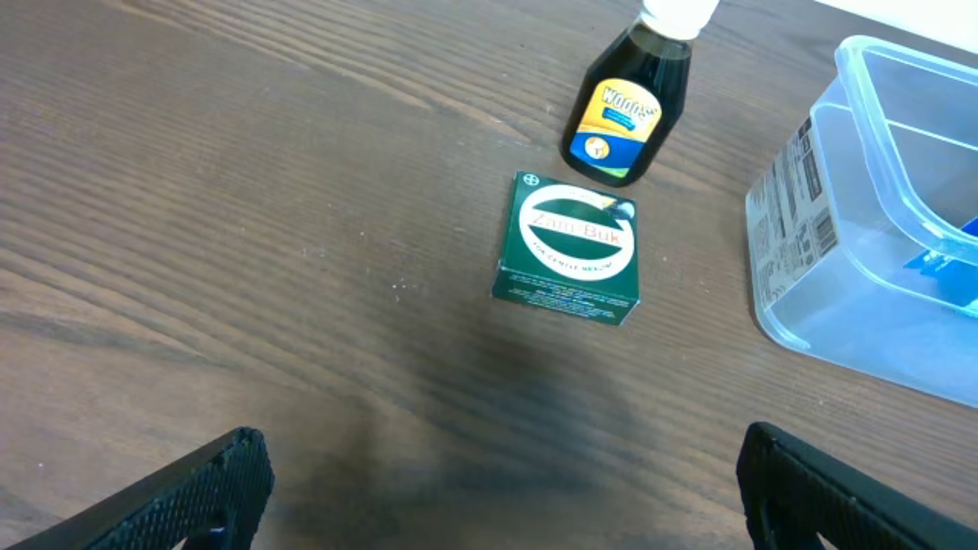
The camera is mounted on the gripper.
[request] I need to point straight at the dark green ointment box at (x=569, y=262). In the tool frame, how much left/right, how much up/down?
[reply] 0.035 metres right, 0.020 metres down.
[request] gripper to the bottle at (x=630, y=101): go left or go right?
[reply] Right.
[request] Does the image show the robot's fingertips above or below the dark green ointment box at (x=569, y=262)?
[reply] Below.
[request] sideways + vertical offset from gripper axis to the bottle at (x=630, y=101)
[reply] 0.069 metres right, 0.042 metres up.
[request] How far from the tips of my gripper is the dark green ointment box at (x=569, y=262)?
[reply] 0.139 metres.
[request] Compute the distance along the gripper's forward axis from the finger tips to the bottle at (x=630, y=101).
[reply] 0.190 metres.
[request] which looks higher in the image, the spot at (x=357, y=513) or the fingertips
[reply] The fingertips.
